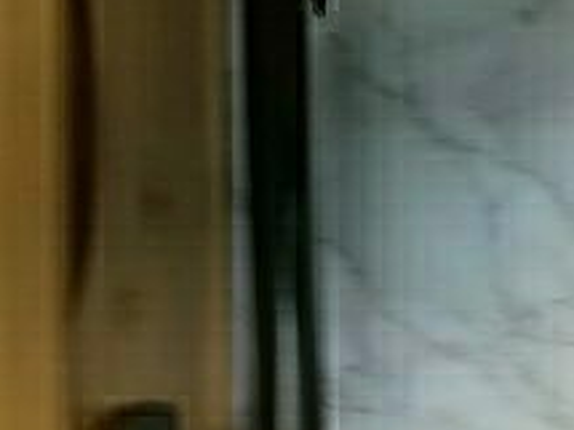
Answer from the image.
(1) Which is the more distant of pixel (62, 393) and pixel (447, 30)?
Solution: pixel (447, 30)
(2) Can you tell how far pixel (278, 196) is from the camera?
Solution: 24.8 cm
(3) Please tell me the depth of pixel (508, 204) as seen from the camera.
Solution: 31.6 cm
